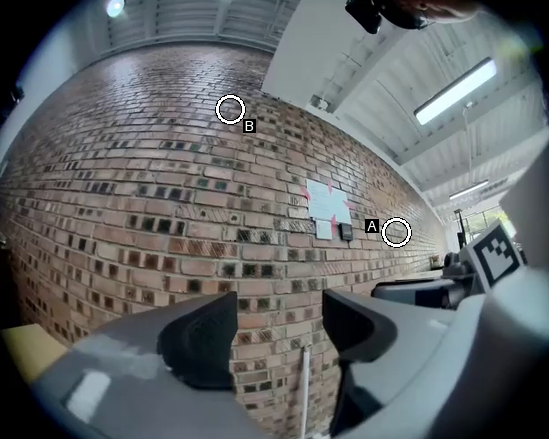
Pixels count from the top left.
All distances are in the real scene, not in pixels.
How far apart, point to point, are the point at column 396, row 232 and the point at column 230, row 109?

153.9cm

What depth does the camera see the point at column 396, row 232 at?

88.9cm

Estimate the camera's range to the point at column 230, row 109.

65.0cm

